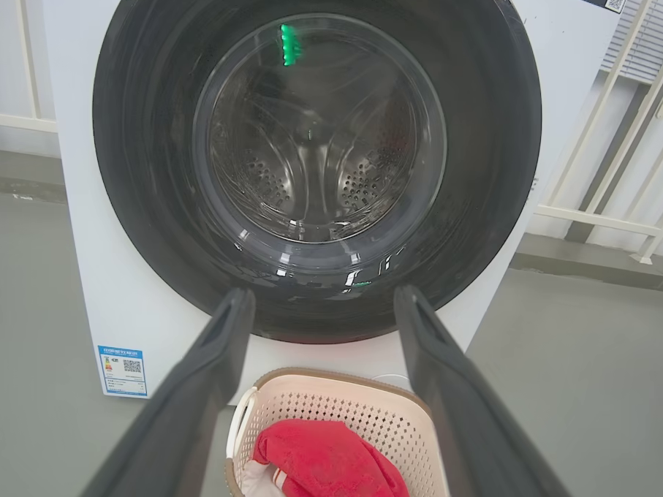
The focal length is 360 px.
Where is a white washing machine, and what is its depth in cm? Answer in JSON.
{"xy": [308, 125], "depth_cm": 43.8}
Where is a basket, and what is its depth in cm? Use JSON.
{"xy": [295, 394], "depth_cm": 55.2}
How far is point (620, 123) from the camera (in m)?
1.383
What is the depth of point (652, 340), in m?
1.047
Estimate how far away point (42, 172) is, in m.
1.118
